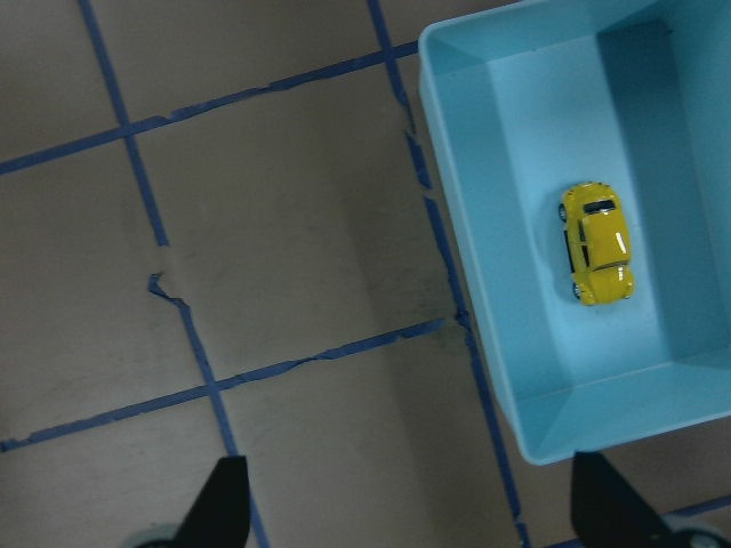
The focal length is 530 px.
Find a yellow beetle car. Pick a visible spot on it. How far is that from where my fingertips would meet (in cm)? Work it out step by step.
Where the fingertips would meet: at (408, 468), depth ≈ 16.0 cm
Yellow beetle car: at (589, 210), depth ≈ 43.6 cm
Forward = object depth - fingertip depth = 43.6 - 16.0 = 27.6 cm
Right of the fingertips ≈ 16.9 cm
Down from the fingertips ≈ -11.0 cm
Distance = sqrt(forward^2 + right^2 + down^2) = sqrt(27.6^2 + 16.9^2 + (-11.0)^2) = 34.2 cm
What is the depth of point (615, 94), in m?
0.459
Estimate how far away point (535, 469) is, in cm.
49.5
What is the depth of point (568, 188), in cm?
46.7
